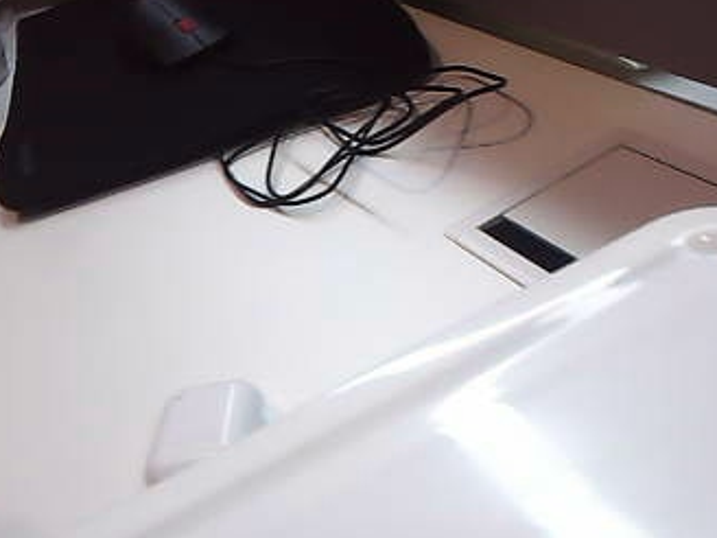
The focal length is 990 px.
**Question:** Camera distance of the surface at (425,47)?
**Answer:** Relative to the camera, the surface at (425,47) sits at a depth of 0.63m.

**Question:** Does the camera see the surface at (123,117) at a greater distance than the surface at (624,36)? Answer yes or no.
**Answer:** Yes

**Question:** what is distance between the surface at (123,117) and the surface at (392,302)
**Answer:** The segment joining the surface at (123,117) and the surface at (392,302) has a length of 0.28m.

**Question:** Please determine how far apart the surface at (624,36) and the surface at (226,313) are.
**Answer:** The distance of the surface at (624,36) from the surface at (226,313) is about 0.26m.

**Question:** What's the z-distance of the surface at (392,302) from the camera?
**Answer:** Relative to the camera, the surface at (392,302) sits at a depth of 0.46m.

